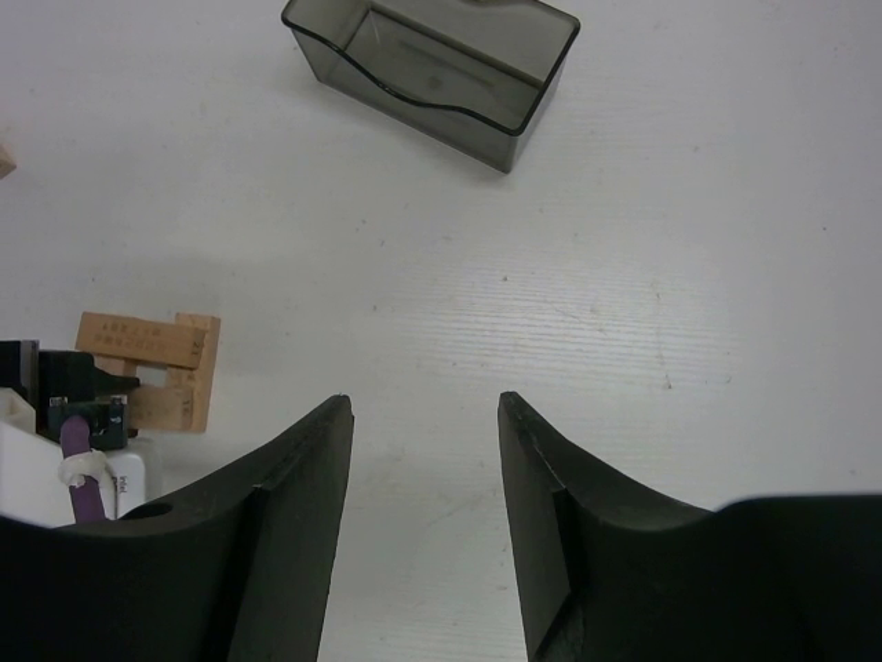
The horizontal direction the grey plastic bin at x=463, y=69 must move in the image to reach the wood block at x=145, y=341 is left.
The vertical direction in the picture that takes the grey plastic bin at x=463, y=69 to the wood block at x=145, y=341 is down.
